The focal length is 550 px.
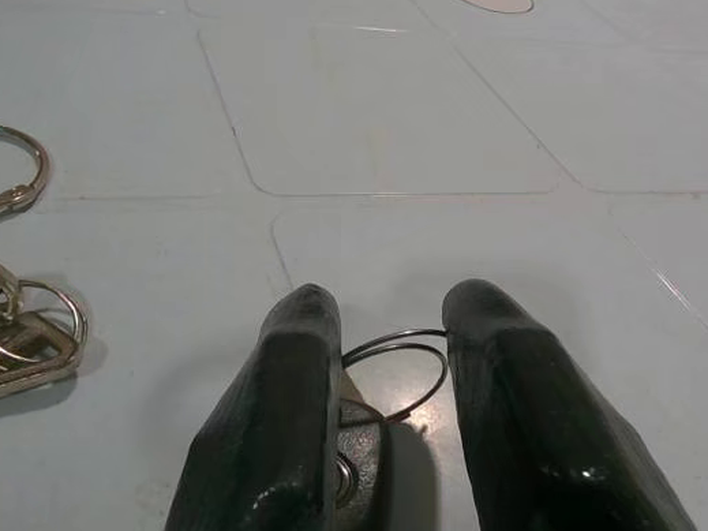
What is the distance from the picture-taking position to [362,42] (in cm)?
23.6

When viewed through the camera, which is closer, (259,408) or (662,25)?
(259,408)

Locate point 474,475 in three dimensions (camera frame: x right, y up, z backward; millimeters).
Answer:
(20, -34, -90)

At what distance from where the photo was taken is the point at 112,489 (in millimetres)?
103

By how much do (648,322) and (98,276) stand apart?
0.482 feet

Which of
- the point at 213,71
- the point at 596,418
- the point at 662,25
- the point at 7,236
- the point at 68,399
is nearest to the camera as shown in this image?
the point at 596,418

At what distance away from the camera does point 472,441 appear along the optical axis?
89 millimetres

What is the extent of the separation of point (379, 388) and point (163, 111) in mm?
116

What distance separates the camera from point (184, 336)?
126 millimetres

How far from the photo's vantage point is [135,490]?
0.10 m

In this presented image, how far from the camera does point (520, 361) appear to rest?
0.07 m

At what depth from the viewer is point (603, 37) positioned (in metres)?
0.29

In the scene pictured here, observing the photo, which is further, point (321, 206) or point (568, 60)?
point (568, 60)

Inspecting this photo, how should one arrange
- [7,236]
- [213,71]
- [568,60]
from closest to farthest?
[7,236] < [213,71] < [568,60]

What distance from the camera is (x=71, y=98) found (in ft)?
0.57

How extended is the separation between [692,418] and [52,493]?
143mm

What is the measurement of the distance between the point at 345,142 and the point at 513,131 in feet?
0.23

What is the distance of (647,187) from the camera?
203mm

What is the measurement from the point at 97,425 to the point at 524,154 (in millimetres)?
163

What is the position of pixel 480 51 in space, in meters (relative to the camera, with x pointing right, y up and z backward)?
(0.057, 0.098, -0.253)

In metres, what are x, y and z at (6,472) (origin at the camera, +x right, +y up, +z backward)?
(-0.064, -0.038, -0.101)

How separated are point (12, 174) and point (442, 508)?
13.7 centimetres

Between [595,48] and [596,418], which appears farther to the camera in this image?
[595,48]
